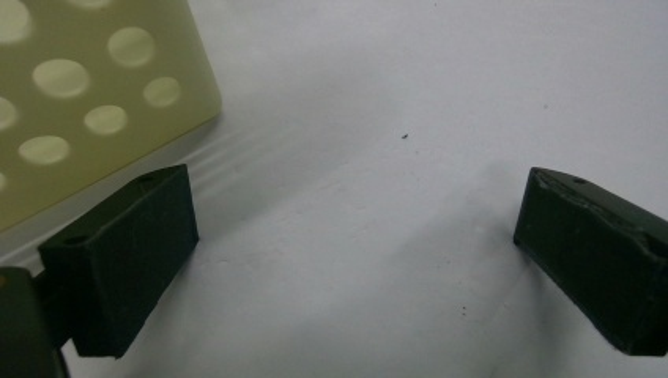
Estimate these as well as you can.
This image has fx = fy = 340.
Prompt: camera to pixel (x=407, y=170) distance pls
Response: 10.6 centimeters.

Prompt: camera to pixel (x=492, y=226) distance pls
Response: 9.9 centimeters.

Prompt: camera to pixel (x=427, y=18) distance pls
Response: 13.3 centimeters.

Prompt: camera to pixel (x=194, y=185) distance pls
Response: 10.4 centimeters.

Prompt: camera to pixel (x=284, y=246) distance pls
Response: 9.6 centimeters.

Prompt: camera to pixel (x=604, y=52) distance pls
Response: 12.8 centimeters.

